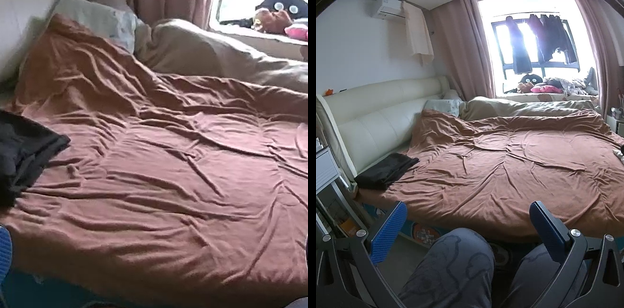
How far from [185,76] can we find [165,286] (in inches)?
43.36

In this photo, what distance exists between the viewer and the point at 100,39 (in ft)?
4.146

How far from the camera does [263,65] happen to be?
1.490 m

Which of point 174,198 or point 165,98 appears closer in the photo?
point 174,198

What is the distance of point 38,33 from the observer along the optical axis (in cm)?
127.2

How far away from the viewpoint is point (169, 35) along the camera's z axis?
1477 millimetres

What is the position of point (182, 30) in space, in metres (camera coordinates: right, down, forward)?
(0.124, -0.535, 1.482)

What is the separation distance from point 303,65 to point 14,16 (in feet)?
4.099

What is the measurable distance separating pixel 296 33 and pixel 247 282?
2.012 m

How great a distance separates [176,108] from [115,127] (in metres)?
0.281

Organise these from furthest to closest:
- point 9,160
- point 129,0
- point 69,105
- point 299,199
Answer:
point 129,0
point 69,105
point 299,199
point 9,160

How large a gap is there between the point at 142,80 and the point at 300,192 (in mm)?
700

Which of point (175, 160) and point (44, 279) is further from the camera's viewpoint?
point (175, 160)

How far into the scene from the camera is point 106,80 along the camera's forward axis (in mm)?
1119

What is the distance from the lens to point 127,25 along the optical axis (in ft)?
4.812

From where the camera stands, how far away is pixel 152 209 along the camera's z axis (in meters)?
0.600

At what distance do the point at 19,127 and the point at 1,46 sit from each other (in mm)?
463

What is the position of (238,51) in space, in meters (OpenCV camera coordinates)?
(0.382, -0.456, 1.511)

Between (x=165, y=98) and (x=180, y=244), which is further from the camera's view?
(x=165, y=98)

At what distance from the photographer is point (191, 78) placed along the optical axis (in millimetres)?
1313

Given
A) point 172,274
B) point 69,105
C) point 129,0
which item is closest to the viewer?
point 172,274

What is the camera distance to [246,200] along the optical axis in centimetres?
65.7

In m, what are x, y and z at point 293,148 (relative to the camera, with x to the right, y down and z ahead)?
(0.389, -0.011, 0.936)
